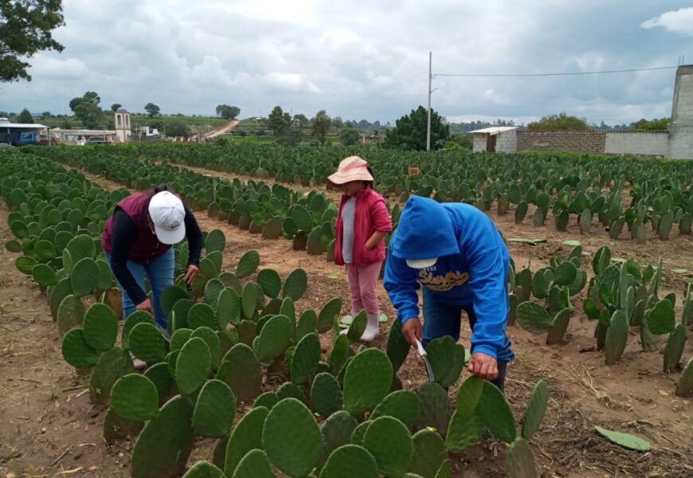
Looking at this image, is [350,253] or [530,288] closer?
[350,253]

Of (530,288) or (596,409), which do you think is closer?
(596,409)

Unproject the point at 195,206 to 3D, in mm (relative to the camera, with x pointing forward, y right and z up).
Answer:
(8156, -2275, 486)

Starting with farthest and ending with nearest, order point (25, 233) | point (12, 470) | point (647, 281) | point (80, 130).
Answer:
point (80, 130), point (25, 233), point (647, 281), point (12, 470)

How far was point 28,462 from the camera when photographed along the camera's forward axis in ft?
7.07

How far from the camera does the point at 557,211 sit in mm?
6652

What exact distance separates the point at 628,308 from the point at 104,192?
6.24 m

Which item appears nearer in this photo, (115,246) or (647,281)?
(115,246)

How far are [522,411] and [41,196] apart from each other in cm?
659

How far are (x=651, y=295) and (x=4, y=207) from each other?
918 centimetres

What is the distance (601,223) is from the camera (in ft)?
22.6

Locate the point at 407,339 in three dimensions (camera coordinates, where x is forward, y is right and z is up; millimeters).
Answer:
(2121, 239, -395)

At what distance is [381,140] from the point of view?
1971 inches

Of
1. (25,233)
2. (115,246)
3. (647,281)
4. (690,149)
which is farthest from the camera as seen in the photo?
(690,149)

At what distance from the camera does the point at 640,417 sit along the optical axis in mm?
2465

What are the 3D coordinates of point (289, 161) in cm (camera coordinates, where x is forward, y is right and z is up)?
(1506, -159, 216)

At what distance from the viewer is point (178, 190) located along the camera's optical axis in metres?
8.51

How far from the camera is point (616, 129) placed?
86.2 ft

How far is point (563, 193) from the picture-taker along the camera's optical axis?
7.55 metres

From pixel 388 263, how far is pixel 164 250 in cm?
140

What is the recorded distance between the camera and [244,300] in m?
2.82

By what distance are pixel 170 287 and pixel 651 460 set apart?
7.49ft

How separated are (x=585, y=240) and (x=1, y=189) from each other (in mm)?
8129
